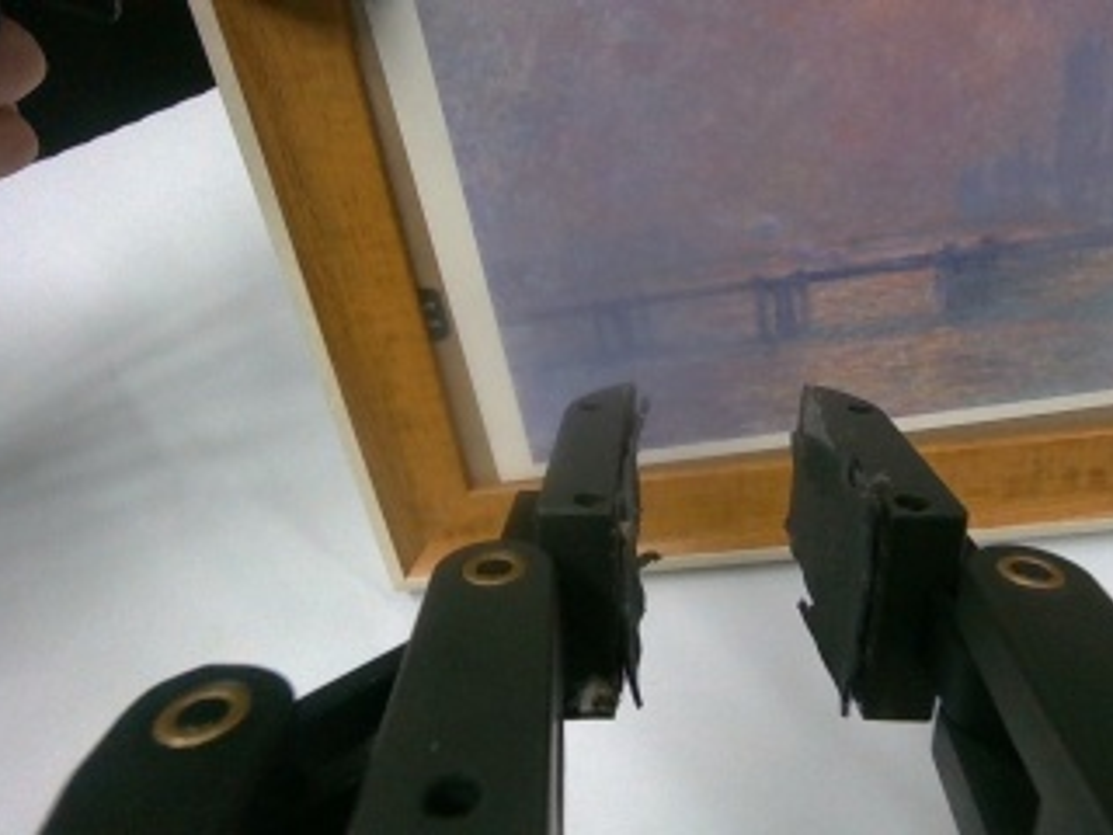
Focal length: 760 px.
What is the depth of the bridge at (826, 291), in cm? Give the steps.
Real size ≈ 1.6 cm
Opposite edges: (823, 269), (833, 330)
Apparent size = √((833 - 823)² + (330 - 269)²) = 62 px
Distance from the camera = focal length × real size / apparent size = 760 × 1.6 / 62 = 19.6 cm
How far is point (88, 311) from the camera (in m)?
0.342
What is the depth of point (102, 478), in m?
0.275
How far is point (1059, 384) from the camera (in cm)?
19.5
